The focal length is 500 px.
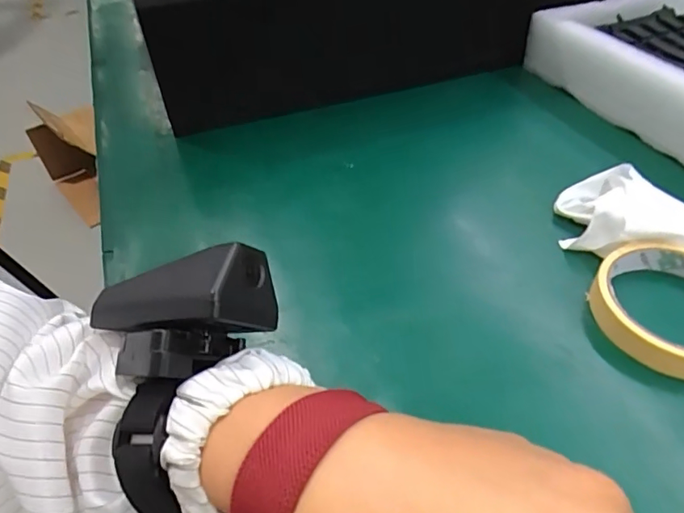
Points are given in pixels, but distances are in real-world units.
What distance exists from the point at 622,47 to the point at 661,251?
228mm

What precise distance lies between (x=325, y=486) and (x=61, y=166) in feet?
5.503

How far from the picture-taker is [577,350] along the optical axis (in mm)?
303

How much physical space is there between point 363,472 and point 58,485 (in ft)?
0.348

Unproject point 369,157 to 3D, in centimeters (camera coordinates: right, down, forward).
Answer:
(2.4, -8.7, 43.8)

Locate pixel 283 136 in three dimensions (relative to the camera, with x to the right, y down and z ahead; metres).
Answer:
(-0.055, -0.112, 0.468)

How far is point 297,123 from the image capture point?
0.483m

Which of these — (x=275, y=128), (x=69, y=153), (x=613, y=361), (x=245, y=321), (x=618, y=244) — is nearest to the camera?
(x=245, y=321)

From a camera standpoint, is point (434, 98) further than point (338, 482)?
Yes

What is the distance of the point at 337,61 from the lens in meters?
0.607

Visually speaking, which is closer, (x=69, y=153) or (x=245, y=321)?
(x=245, y=321)

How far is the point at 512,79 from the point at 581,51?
0.072 metres

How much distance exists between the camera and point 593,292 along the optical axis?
0.317 metres

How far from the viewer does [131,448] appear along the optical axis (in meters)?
0.168

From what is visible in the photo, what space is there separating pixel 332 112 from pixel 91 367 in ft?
1.176

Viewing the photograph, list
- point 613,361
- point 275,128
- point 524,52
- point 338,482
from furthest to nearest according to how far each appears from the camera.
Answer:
1. point 524,52
2. point 275,128
3. point 613,361
4. point 338,482

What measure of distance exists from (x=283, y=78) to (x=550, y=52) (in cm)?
29.8

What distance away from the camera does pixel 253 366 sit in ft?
0.556

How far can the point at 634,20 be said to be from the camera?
510mm

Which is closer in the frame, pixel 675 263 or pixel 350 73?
pixel 675 263

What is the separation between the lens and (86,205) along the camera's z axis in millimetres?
1579

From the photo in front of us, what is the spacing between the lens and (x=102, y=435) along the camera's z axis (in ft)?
0.571

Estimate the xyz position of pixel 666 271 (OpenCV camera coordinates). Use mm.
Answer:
(212, 10, 333)
